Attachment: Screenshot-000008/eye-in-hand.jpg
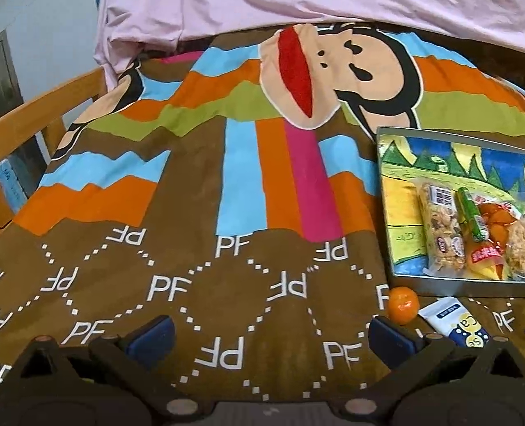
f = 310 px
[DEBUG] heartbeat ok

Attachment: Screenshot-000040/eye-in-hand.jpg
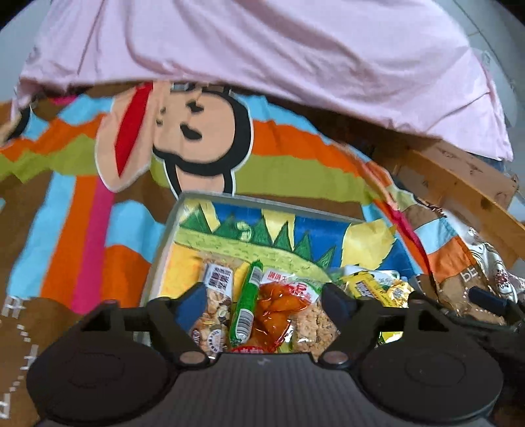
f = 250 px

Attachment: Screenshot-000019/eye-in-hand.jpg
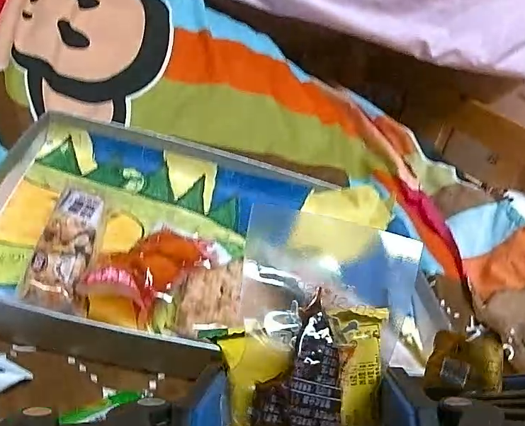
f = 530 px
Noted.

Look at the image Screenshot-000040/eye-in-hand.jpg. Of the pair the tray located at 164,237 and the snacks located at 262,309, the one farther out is the tray.
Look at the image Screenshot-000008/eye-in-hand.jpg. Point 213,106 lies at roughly seventeen inches from the camera.
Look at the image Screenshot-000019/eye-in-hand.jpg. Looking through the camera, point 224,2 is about thirty inches away.
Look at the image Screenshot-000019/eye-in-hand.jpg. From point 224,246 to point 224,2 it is twenty inches.
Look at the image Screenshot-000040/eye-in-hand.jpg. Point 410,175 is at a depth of twenty-four inches.
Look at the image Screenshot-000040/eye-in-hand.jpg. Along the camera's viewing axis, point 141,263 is ten inches out.
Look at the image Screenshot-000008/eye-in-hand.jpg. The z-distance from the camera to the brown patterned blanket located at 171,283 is nine inches.
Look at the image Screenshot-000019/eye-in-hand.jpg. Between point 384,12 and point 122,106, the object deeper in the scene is point 384,12.
